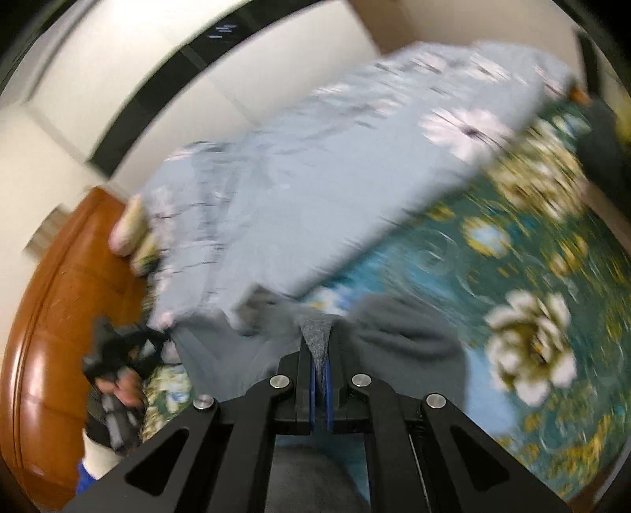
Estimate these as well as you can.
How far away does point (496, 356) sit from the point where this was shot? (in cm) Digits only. 24.3
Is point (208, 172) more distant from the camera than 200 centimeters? Nope.
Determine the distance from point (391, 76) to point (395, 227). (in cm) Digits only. 79.3
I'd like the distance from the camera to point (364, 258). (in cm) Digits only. 44.8
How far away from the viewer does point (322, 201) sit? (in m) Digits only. 0.536
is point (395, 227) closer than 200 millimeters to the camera Nope.
